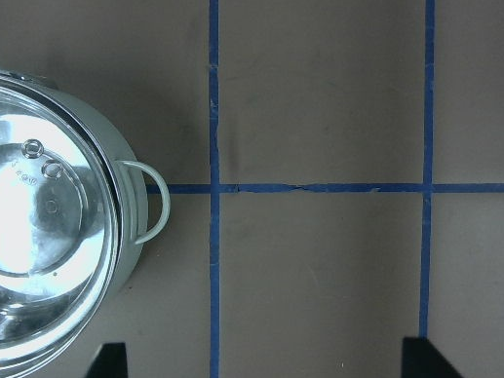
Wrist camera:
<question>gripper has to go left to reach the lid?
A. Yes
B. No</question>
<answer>A. Yes</answer>
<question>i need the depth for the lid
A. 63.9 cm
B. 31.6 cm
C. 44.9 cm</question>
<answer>C. 44.9 cm</answer>
